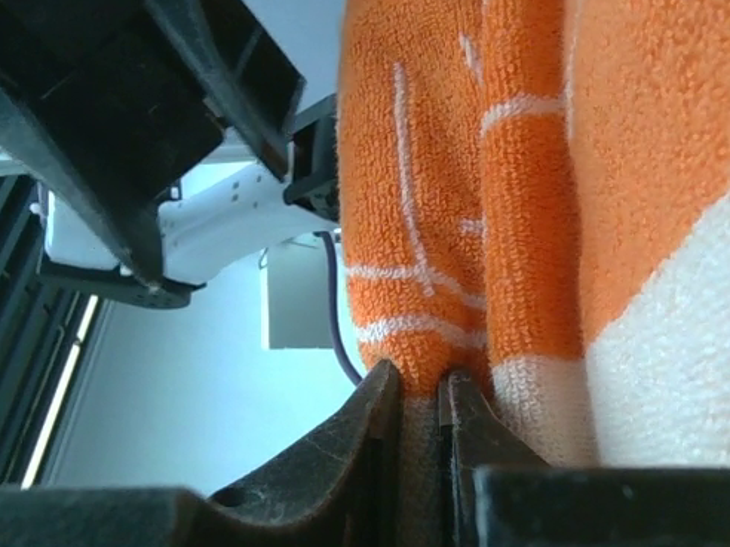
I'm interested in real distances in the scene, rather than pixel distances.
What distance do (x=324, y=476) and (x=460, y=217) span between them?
0.089 metres

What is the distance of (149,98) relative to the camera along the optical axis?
24.7cm

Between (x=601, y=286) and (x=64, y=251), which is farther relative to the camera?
(x=64, y=251)

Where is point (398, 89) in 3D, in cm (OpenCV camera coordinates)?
(0.9, -4.9, 17.2)

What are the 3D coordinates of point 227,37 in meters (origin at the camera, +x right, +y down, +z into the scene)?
(-0.047, -0.082, 0.234)

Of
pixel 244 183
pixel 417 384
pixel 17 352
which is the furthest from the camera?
pixel 17 352

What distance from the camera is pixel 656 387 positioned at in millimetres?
100

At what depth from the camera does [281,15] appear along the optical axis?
69.3 centimetres

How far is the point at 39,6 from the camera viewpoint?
0.755ft

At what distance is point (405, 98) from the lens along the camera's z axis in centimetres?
17.0

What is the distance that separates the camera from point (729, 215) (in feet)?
0.271

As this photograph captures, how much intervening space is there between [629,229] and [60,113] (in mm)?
203

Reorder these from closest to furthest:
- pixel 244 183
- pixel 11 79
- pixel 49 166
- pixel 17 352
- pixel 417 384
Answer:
pixel 417 384 < pixel 49 166 < pixel 11 79 < pixel 244 183 < pixel 17 352

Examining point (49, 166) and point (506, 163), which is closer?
point (506, 163)

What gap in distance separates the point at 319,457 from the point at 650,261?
0.063 m

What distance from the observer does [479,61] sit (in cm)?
16.3

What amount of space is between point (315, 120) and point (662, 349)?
1.239 feet

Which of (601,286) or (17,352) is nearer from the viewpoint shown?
(601,286)

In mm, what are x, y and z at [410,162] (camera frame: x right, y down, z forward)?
(12, -28, 163)

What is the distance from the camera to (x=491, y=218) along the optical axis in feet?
0.478

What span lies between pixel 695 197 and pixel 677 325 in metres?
0.020

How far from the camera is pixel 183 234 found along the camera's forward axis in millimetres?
537

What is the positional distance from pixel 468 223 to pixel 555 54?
0.045 metres
